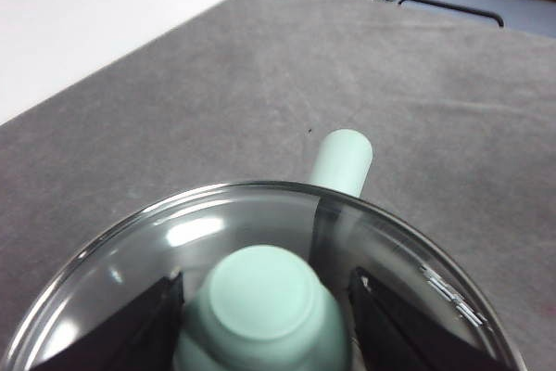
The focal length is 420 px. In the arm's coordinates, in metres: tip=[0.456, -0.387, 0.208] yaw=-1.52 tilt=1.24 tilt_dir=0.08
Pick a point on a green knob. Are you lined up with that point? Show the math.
Green knob: at (263, 321)
Going straight down, the gripper lands at: (269, 282)
Gap right in the picture: about -0.001 m
Gap up in the picture: about -0.021 m
Picture right, in the arm's axes = (cos(yaw), sin(yaw)) = (cos(-1.52), sin(-1.52)) = (0.051, -0.999)
Picture up, in the arm's axes = (-sin(yaw), cos(yaw)) = (0.999, 0.051)
Move = gap right * picture right + gap up * picture up = -0.001 * (0.051, -0.999) + (-0.021) * (0.999, 0.051) = (-0.021, 0.000) m
Goal = tip + move = (0.456, -0.387) + (-0.021, 0.000) = (0.435, -0.387) m
Distance to move = sqrt((-0.021)^2 + 0.000^2) = 0.021 m
Lined up (within 0.02 m)? 0.021 >= 0.02, so no
